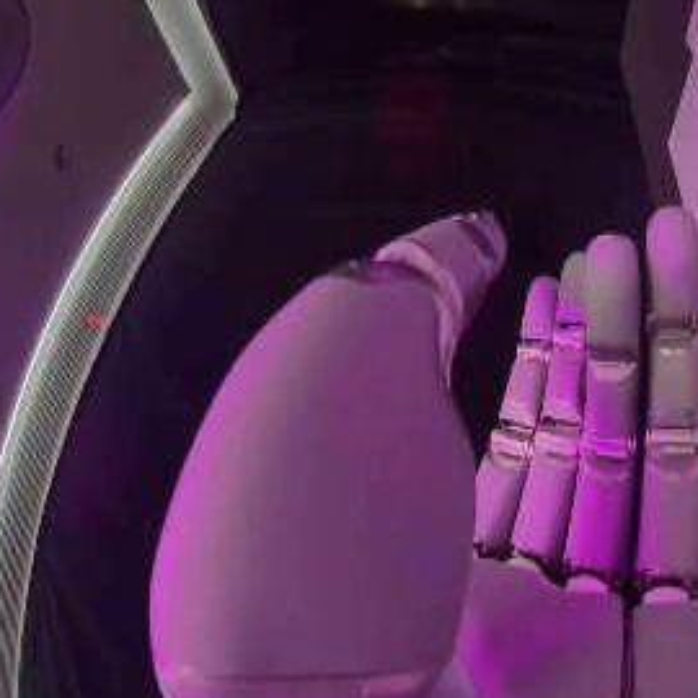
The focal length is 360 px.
What distance separates the surface at (314, 6) from the surface at (404, 104)? -> approx. 54 cm
Farther one, the surface at (404, 104) or the surface at (223, 148)? -> the surface at (223, 148)
For this image, is the surface at (296, 153) less than 210 cm away from the camera? (yes/no) -> yes
closer one? the surface at (451, 120) / the surface at (202, 221) -> the surface at (451, 120)
What's the camera's distance to the surface at (192, 120)? -> approx. 148 cm
